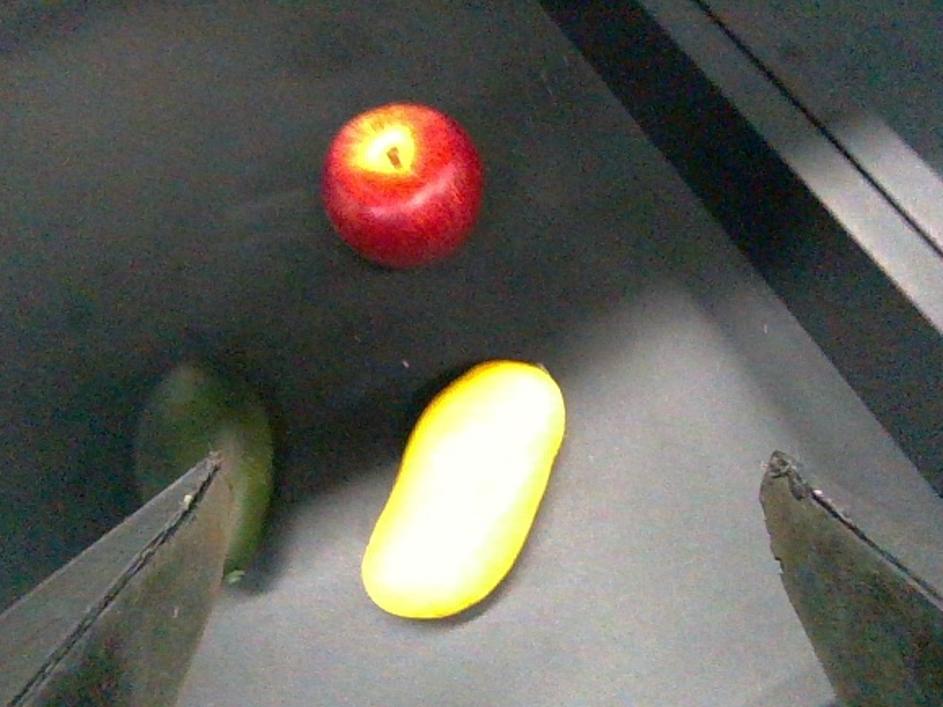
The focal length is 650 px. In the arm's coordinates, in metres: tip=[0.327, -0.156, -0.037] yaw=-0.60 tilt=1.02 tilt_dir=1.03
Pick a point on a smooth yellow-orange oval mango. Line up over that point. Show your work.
Smooth yellow-orange oval mango: at (469, 486)
Spot straight below the gripper: (489, 596)
Error right in the picture ~ -0.006 m
Error up in the picture ~ 0.039 m
Picture right, in the arm's axes = (cos(yaw), sin(yaw)) = (cos(-0.60), sin(-0.60)) = (0.825, -0.565)
Picture up, in the arm's axes = (-sin(yaw), cos(yaw)) = (0.565, 0.825)
Move = error right * picture right + error up * picture up = -0.006 * (0.825, -0.565) + 0.039 * (0.565, 0.825) = (0.017, 0.036) m
Goal = tip + move = (0.327, -0.156) + (0.017, 0.036) = (0.344, -0.120) m
Length of the move = sqrt(0.017**2 + 0.036**2) = 0.040 m
Lined up before moving (within 0.02 m)? 0.040 >= 0.02, so no
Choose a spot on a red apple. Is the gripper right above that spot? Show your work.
Red apple: at (399, 183)
Spot straight below the gripper: (489, 596)
Error right in the picture ~ -0.036 m
Error up in the picture ~ 0.175 m
Picture right, in the arm's axes = (cos(yaw), sin(yaw)) = (cos(-0.60), sin(-0.60)) = (0.825, -0.565)
Picture up, in the arm's axes = (-sin(yaw), cos(yaw)) = (0.565, 0.825)
Move = error right * picture right + error up * picture up = -0.036 * (0.825, -0.565) + 0.175 * (0.565, 0.825) = (0.069, 0.165) m
Goal = tip + move = (0.327, -0.156) + (0.069, 0.165) = (0.396, 0.009) m
Length of the move = sqrt(0.069**2 + 0.165**2) = 0.179 m
Lined up (within 0.02 m)? 0.179 >= 0.02, so no
